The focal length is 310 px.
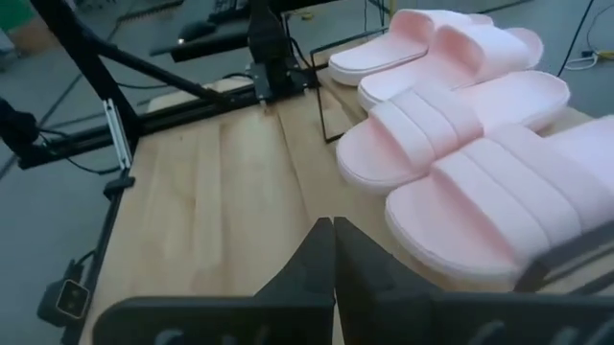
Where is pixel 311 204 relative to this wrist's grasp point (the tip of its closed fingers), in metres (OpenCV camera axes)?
(-0.001, 0.029, 0.386)

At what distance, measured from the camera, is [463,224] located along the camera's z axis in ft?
0.75

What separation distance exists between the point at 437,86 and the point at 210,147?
1.622 ft

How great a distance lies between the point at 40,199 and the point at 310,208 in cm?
238.9

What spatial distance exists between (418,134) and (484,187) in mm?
72

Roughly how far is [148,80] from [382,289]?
0.88 m

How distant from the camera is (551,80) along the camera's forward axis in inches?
12.24

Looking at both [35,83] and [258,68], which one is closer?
[258,68]

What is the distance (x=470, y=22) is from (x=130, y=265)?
0.59 metres

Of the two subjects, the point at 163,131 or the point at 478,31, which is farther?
the point at 163,131

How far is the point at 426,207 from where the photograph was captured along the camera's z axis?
242 mm

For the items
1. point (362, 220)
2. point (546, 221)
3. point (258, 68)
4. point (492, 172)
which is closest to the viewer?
point (546, 221)

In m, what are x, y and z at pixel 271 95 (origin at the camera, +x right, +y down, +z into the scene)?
(-0.080, -0.186, 0.729)

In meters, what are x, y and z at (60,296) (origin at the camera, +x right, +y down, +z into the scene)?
(-0.315, 0.158, 0.396)

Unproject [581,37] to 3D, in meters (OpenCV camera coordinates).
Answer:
(2.026, -1.003, 2.252)

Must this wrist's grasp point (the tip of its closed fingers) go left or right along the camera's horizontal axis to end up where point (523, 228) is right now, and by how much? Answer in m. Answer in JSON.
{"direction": "right", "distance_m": 0.128}

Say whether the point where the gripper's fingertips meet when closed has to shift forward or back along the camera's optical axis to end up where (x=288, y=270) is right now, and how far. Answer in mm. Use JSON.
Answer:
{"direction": "back", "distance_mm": 42}

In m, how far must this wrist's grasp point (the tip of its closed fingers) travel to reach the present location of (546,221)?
0.17

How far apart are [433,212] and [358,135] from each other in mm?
117

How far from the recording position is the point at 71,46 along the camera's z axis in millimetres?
592

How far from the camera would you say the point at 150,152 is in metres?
0.69

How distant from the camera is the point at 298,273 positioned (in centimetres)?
6.6

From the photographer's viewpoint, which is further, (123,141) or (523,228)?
(123,141)

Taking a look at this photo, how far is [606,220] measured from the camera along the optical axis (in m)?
0.20

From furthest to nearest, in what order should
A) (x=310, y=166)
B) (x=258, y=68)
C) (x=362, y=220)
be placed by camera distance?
(x=258, y=68), (x=310, y=166), (x=362, y=220)

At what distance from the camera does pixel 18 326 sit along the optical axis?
138.6cm

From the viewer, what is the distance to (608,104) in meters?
1.72
